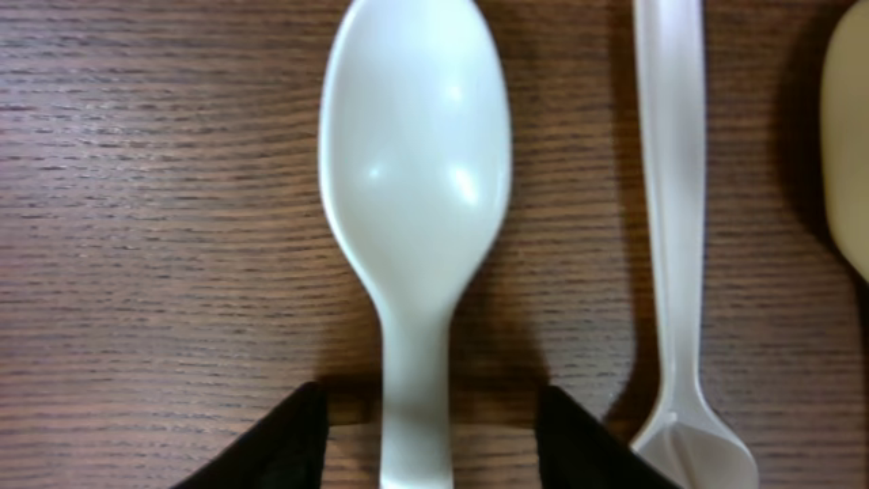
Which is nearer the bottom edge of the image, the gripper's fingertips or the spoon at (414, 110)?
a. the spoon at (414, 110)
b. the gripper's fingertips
b
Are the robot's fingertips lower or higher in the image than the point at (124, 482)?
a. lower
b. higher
b
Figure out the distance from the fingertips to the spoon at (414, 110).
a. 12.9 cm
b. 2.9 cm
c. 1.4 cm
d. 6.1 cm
d
